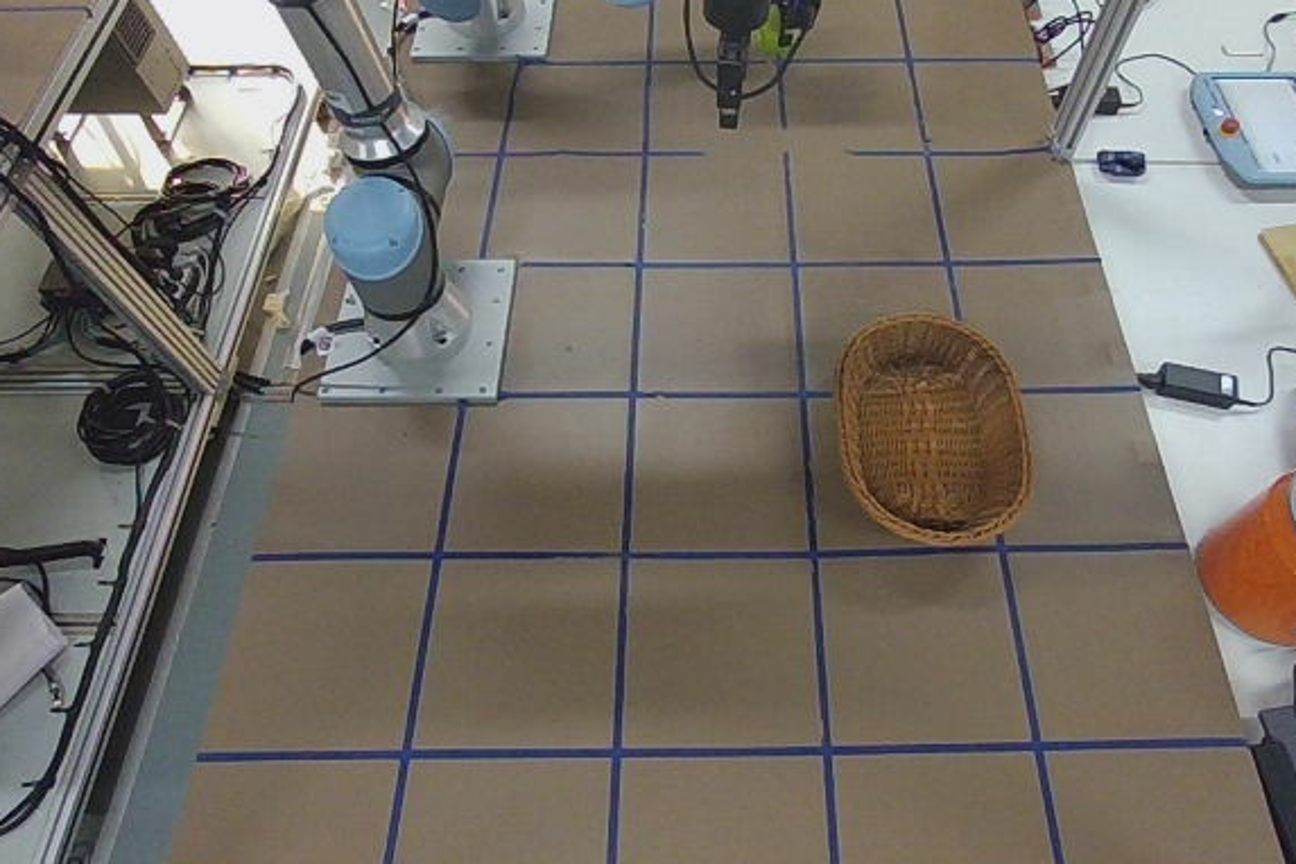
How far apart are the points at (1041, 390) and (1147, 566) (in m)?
0.277
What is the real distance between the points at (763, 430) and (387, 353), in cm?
53.9
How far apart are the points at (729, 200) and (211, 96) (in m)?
1.968
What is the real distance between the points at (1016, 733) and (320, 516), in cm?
90.2
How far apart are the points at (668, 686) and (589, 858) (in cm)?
19.8
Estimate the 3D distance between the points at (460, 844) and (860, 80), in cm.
135.8
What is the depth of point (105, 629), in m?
1.695
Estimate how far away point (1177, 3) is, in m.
1.757
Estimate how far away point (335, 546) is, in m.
1.071
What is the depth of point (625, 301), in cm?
126.7
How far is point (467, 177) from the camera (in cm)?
139.4
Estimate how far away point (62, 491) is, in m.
1.852
